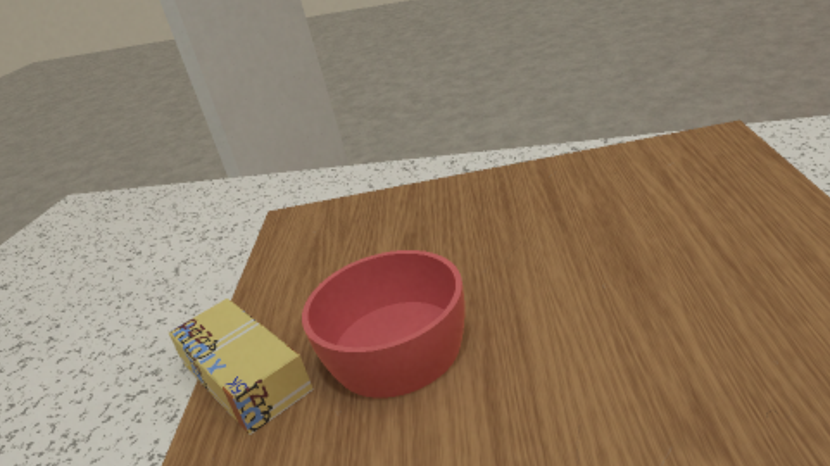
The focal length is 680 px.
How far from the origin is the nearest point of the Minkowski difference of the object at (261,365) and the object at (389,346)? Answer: Approx. 0.007 meters
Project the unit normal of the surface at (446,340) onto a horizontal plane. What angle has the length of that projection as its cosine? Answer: Approx. 10°
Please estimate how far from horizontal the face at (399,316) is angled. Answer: Approx. 0°
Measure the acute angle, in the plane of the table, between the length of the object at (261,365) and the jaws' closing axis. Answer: Approx. 48°
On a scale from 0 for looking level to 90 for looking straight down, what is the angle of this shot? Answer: Approx. 30°
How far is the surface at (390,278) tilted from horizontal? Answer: Approx. 80°
